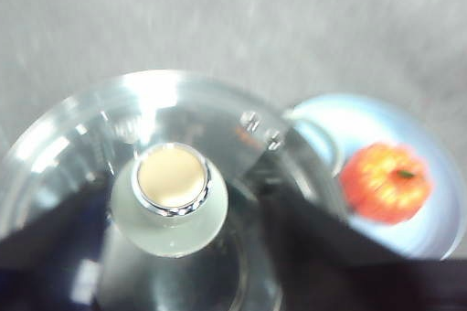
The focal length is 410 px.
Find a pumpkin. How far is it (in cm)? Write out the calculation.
Location: (385, 183)
Endpoints: (358, 213), (413, 152)
Span in the image = √((413 - 358)² + (213 - 152)²) = 82 px
Actual span ≈ 8.6 cm
Distance from the camera = focal length × actual span / span in the image = 410 × 8.6 / 82 = 43.0 cm
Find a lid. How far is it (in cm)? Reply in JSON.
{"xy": [68, 144], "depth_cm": 33.0}
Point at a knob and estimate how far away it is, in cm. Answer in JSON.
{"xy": [170, 194], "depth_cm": 22.8}
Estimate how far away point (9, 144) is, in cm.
47.2
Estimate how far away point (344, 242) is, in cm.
6.6
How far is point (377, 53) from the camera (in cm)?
59.6
